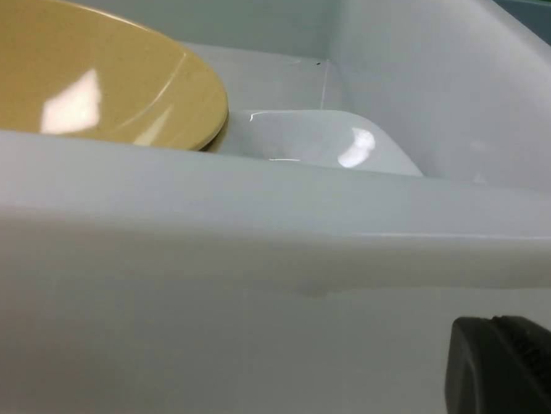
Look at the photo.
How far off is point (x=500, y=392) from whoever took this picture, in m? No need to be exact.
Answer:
0.09 m from the camera.
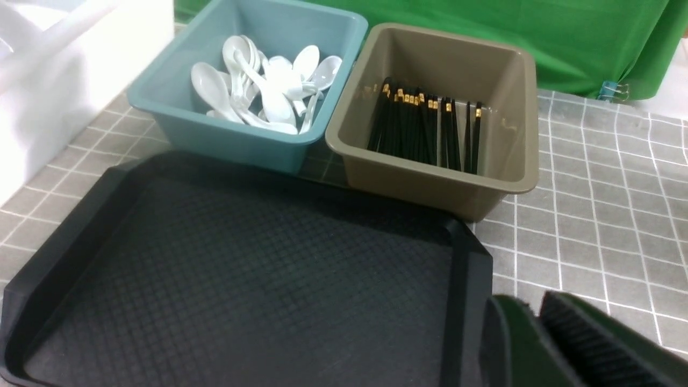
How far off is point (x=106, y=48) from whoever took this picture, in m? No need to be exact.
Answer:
0.59 m from the camera.
